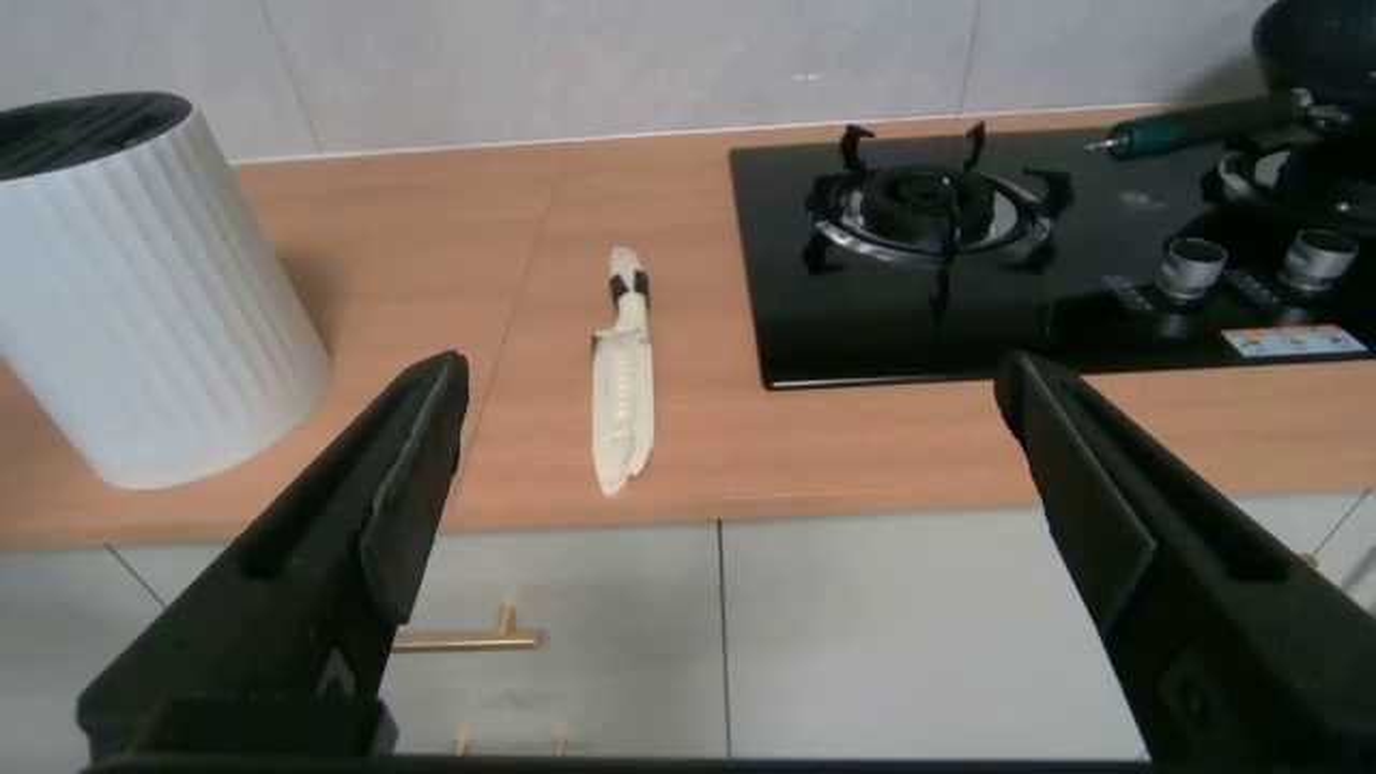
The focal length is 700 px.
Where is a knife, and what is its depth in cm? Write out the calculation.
Position in the image: (624, 388)
Edges: (592, 371), (652, 371)
Size in pixels = 652 - 592 = 60 px
Physical size ≈ 3.9 cm
Distance = focal length * physical size / size in pixels = 700 * 3.9 / 60 = 45.5 cm
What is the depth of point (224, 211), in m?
0.412
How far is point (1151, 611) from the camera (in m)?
0.083
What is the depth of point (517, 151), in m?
0.743
